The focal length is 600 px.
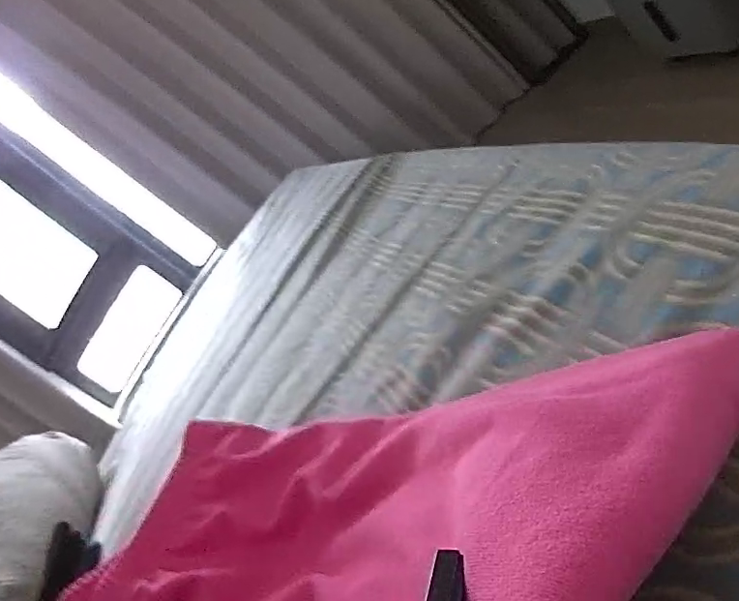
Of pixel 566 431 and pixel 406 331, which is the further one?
pixel 406 331

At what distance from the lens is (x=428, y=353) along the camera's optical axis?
328 mm

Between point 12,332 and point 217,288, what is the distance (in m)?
1.64

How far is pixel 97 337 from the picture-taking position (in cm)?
252.0

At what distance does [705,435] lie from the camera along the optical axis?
109 mm

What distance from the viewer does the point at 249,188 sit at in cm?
236.6

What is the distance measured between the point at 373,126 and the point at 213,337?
1674 millimetres

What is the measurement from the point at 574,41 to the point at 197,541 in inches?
108.63

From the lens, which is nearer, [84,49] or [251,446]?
[251,446]

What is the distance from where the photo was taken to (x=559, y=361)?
228 millimetres

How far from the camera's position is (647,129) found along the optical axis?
151.1cm

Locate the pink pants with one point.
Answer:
(480,497)

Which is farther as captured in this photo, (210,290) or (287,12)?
(287,12)

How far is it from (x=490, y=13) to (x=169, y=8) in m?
1.37

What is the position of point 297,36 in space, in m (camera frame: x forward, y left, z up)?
(2.300, 0.339, 1.091)

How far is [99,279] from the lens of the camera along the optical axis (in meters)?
2.49

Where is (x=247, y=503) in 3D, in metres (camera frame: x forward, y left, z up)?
(0.249, 0.056, -0.086)

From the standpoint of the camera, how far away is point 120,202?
2441 mm
